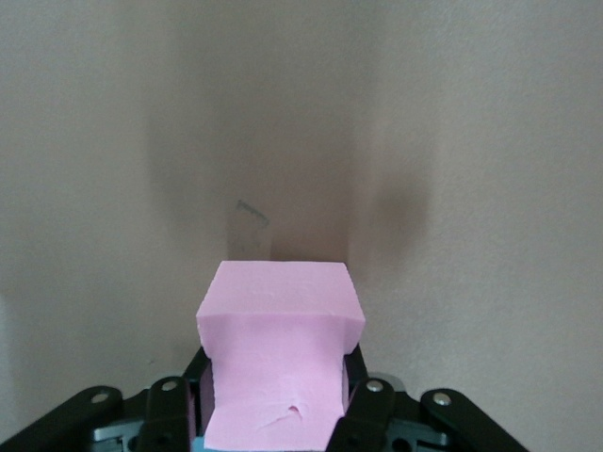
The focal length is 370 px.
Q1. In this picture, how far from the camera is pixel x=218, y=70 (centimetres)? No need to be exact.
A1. 18 cm

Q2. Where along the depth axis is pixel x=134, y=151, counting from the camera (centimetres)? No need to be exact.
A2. 20 cm

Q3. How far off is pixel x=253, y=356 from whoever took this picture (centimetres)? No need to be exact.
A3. 14 cm

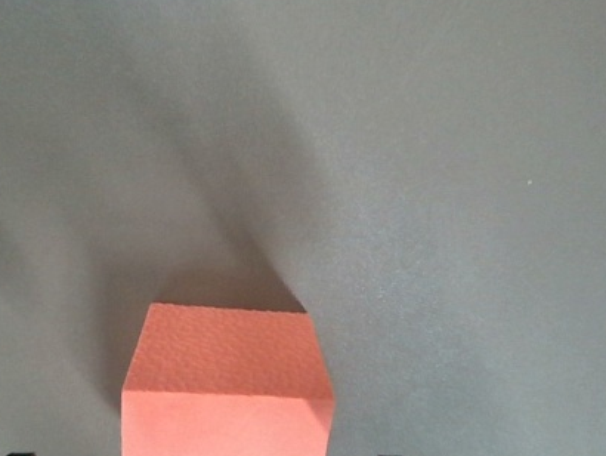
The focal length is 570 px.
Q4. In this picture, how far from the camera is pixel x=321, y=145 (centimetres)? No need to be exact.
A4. 20 cm

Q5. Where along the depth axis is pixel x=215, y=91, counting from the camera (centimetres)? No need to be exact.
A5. 19 cm

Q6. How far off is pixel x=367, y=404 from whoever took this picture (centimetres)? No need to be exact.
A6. 23 cm

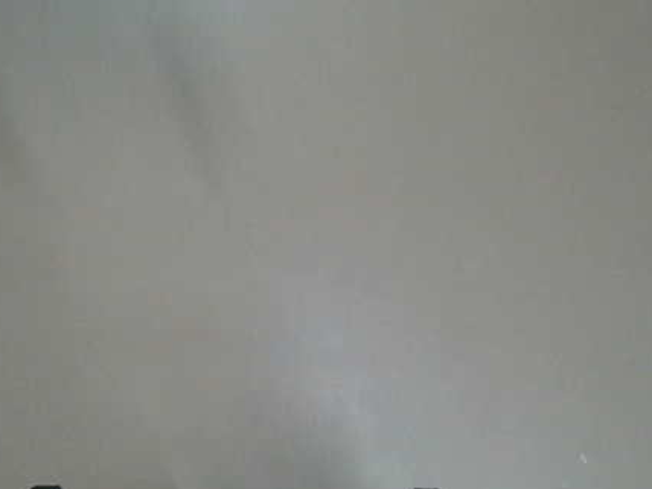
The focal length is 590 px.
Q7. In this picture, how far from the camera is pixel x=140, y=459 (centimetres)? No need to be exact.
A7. 34 cm

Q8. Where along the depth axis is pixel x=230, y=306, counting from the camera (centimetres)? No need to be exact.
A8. 34 cm

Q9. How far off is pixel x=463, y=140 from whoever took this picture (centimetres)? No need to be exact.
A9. 35 cm

